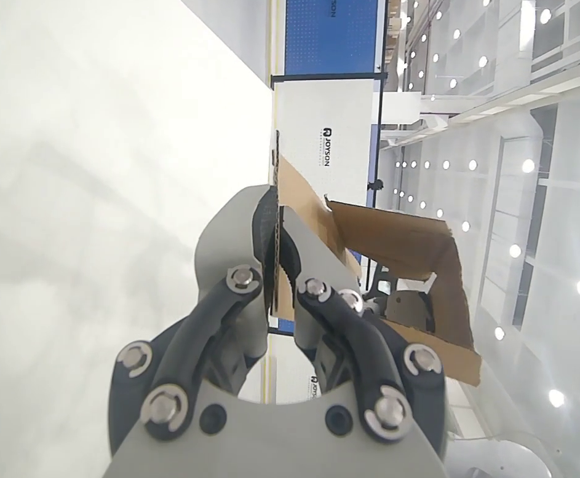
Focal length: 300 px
The distance from the camera to point x=538, y=126 is fourteen feet.
Point x=272, y=35 has a depth from the camera of nine feet.
From where the picture was taken, point x=468, y=147 is about nineteen feet away.
